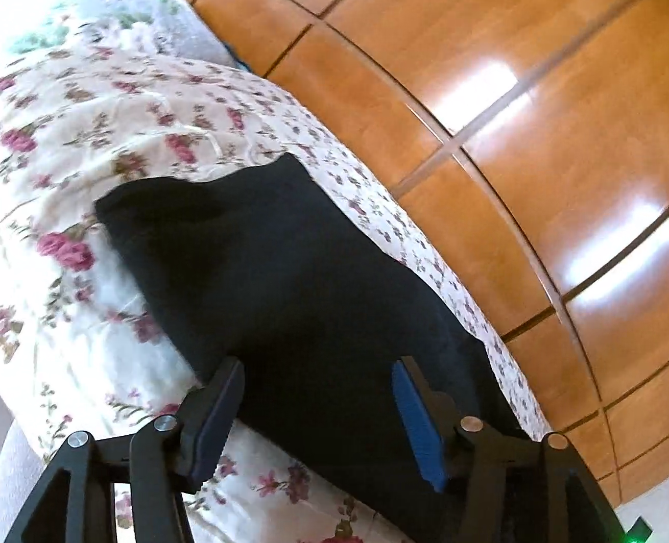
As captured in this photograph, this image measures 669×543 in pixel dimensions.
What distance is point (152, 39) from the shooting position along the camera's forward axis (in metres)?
0.314

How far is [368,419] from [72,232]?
0.172 m

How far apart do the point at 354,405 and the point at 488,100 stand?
1.826ft

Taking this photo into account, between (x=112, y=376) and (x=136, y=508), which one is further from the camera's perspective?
(x=112, y=376)

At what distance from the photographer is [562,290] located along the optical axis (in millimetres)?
518

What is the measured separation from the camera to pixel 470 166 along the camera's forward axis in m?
0.517

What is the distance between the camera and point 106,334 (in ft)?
0.329

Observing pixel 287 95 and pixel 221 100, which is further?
pixel 287 95

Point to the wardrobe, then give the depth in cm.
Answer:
(529, 73), 40.6 cm

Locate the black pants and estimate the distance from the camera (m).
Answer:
(284, 268), 0.176 m

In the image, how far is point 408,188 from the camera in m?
0.572

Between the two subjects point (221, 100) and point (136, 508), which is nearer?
point (136, 508)

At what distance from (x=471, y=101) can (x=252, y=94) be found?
0.379m

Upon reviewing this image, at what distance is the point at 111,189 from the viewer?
13.3cm

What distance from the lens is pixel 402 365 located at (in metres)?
0.108

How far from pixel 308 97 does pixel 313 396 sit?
1.960ft

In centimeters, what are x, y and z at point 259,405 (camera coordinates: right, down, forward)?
(-3.3, 5.9, 12.7)

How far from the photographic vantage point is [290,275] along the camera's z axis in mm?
175

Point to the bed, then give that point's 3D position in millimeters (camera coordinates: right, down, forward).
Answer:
(69, 166), at (-143, -59, 118)

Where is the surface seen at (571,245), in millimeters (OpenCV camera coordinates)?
(463, -52, 484)
